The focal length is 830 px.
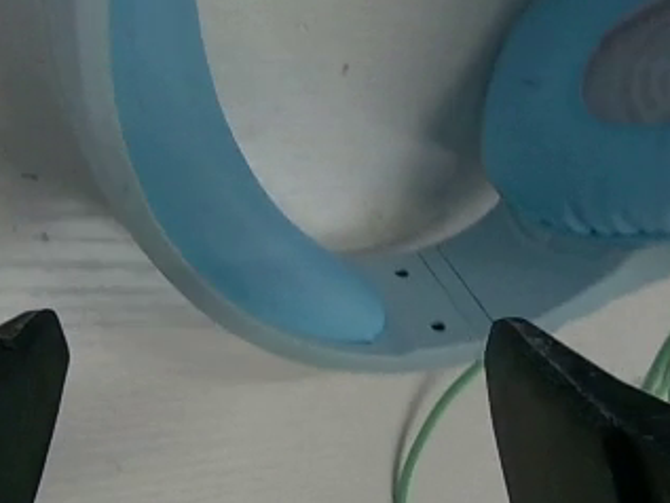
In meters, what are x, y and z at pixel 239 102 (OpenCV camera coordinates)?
(-0.024, -0.037, 0.208)

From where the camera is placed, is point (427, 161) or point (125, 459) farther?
point (427, 161)

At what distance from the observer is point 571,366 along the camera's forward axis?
0.381 ft

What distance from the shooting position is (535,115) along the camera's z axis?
0.214 meters

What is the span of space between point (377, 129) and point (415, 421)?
0.337ft

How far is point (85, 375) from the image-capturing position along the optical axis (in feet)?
0.688

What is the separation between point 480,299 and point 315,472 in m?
0.083

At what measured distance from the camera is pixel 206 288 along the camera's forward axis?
0.552ft

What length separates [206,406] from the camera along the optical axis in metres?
0.232

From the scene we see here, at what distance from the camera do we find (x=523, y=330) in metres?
0.134

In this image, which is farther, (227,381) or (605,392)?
(227,381)

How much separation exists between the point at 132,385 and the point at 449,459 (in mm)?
126

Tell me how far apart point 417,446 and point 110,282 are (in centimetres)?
12.4

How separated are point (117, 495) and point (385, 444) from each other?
0.090m

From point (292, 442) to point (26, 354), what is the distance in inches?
5.24

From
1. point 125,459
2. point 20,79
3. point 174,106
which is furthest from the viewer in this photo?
point 125,459

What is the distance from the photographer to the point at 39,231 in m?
0.191

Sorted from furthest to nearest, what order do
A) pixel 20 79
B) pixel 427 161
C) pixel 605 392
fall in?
pixel 427 161, pixel 20 79, pixel 605 392

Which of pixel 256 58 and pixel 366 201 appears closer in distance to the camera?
pixel 256 58

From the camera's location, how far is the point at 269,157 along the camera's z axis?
0.217 meters

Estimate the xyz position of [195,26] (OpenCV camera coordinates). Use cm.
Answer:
(-2.6, -4.2, 15.4)

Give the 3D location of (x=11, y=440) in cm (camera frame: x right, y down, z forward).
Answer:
(-5.0, 2.9, 12.6)

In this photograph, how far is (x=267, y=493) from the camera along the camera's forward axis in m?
0.255
